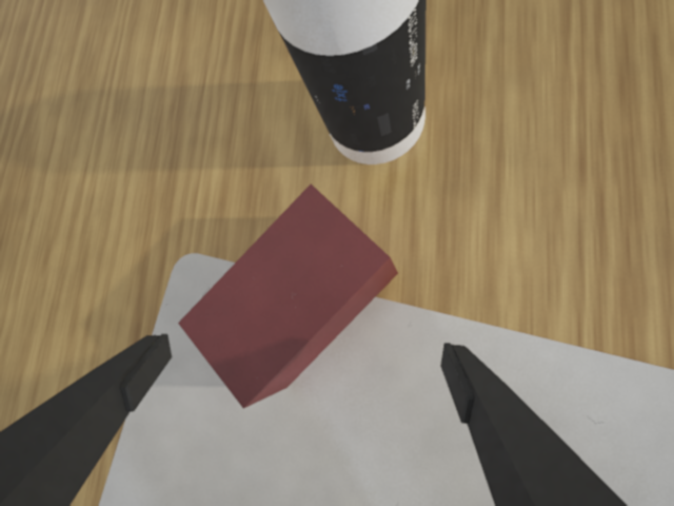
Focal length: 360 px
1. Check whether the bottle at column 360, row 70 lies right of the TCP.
Yes
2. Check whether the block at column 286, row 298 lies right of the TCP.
No
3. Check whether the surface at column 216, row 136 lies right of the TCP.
No
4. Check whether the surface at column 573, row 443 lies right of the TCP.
Yes
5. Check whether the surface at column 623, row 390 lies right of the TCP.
Yes
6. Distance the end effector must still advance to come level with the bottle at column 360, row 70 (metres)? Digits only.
0.052
